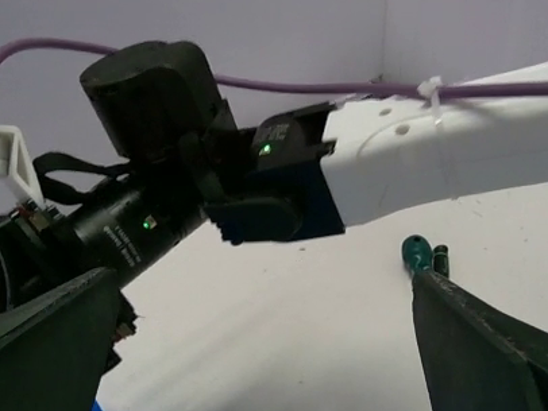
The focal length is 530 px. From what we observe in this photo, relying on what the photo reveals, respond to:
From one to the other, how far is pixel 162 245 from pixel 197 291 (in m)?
0.283

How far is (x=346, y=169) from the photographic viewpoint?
0.291m

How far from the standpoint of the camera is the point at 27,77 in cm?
59.4

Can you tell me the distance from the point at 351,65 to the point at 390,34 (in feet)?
0.315

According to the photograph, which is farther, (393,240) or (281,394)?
(393,240)

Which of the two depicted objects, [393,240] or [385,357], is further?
[393,240]

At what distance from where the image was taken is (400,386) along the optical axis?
1.605 ft

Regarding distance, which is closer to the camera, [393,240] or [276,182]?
[276,182]

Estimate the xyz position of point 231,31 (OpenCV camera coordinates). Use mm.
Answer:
(-59, -243, 749)

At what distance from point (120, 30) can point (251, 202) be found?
0.433 m

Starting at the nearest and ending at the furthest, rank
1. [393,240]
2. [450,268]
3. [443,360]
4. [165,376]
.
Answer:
[443,360]
[165,376]
[450,268]
[393,240]

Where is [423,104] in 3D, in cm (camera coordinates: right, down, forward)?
(8.2, -5.6, 29.3)

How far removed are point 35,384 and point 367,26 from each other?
92.4 cm

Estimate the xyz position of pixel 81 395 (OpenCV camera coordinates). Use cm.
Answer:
(-4.6, 4.6, 12.5)

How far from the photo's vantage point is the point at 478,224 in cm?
65.5

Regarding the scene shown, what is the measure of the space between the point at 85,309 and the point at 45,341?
2.1cm

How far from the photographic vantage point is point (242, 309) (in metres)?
0.581

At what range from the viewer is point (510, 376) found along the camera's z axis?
0.273ft

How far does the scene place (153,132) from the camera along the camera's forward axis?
308 mm

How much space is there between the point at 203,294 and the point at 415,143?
0.383m

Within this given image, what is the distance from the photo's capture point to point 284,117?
34.5 centimetres

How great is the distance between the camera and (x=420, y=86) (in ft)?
0.984

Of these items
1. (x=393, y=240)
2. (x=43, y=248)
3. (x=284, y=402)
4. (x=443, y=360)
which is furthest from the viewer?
(x=393, y=240)
